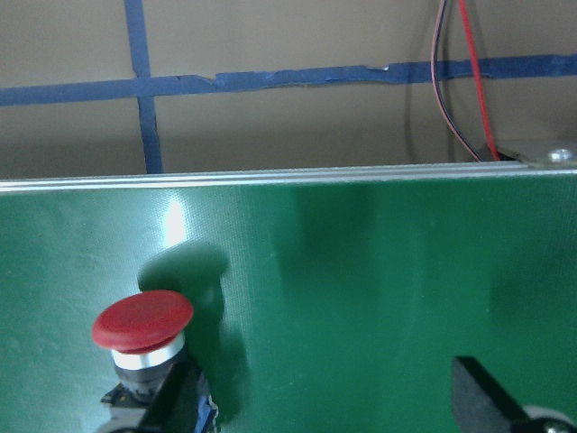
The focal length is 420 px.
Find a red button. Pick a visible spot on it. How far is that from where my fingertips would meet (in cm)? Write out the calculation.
Where the fingertips would meet: pixel (321, 367), depth ≈ 16.0 cm
Red button: pixel (141, 324), depth ≈ 16.7 cm
Forward = object depth − fingertip depth = 16.7 − 16.0 = 0.7 cm
Right of the fingertips ≈ -7.1 cm
Down from the fingertips ≈ -1.5 cm
Distance = √(forward² + right² + down²) = √(0.7² + (-7.1)² + (-1.5)²) = 7.3 cm
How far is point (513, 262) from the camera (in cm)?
15.9
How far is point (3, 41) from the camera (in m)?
0.235
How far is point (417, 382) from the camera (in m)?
0.179
